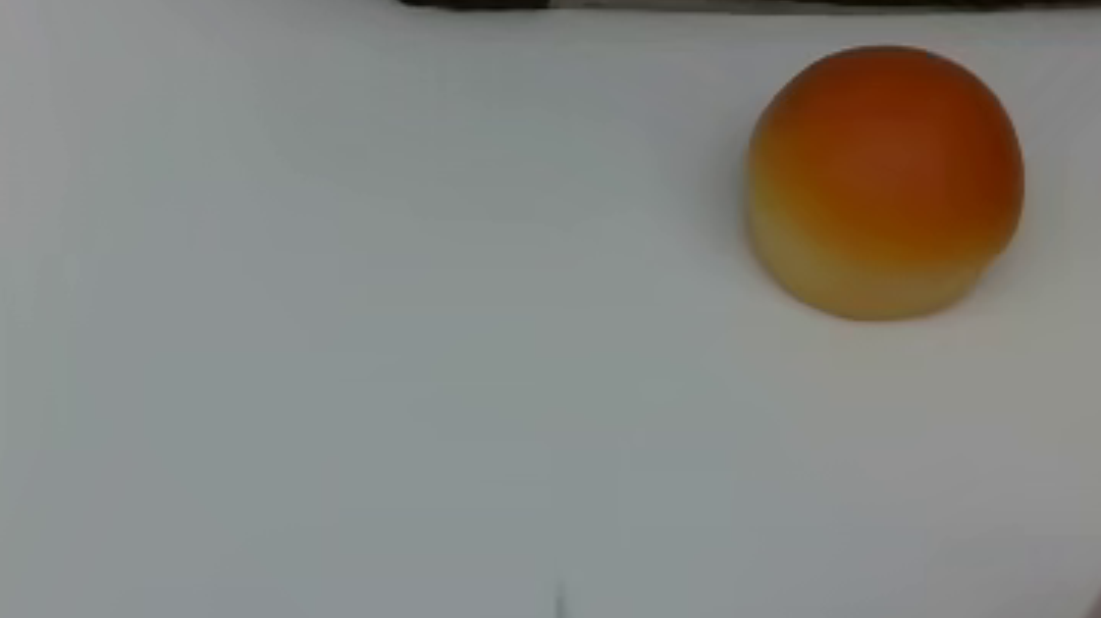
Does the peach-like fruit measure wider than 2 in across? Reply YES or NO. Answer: YES
